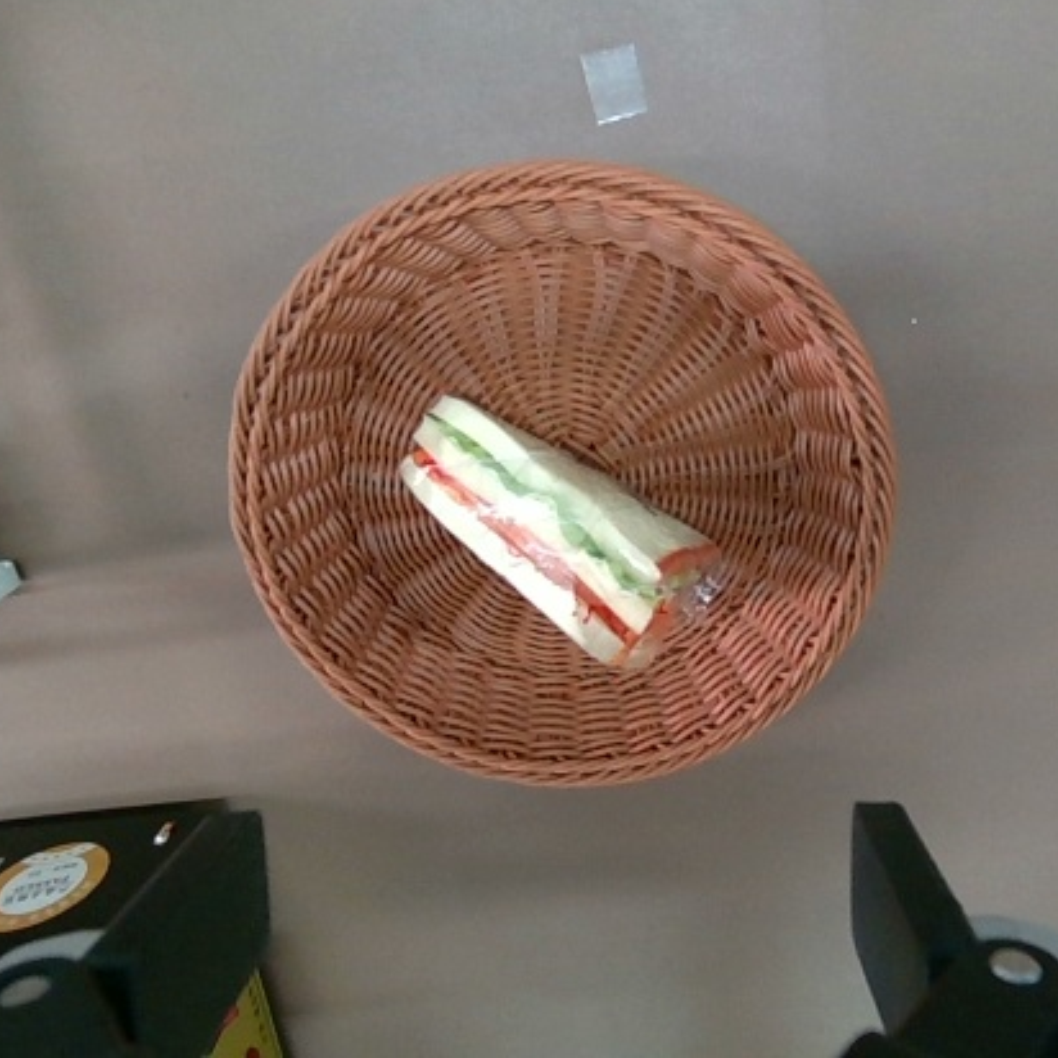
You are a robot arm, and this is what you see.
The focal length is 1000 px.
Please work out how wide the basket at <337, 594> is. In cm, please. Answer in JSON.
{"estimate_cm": 29.3}
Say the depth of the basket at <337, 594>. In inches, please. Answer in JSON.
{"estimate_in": 19.0}
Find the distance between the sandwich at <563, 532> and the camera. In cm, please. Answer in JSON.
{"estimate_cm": 40.2}
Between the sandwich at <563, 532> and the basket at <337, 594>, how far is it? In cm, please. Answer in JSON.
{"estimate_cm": 14.5}
